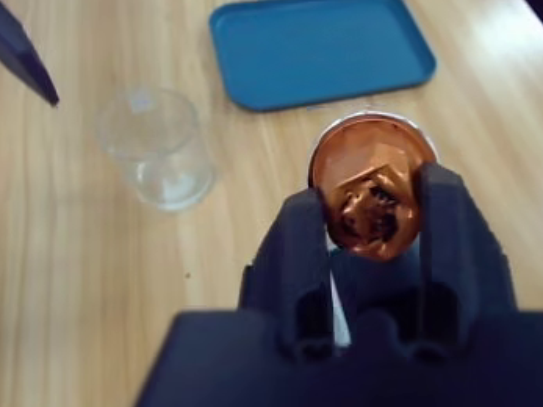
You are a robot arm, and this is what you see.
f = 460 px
Which is nearer to us in this shot, the point at [305, 129] or the orange capsule seen at [368, 187]?
the orange capsule seen at [368, 187]
How far away from the viewer does the point at [243, 94] sit?
49.9 centimetres
Quick one: depth of the point at [266, 179]?
44.7 centimetres
Looking at this photo, what's the depth of the point at [152, 326]?
38.4 centimetres
From where this photo was taken, how far away is the point at [185, 176]?
41.2 centimetres
Any idea how far the point at [121, 301] is from the orange capsule seen at [368, 187]?
32.7 centimetres
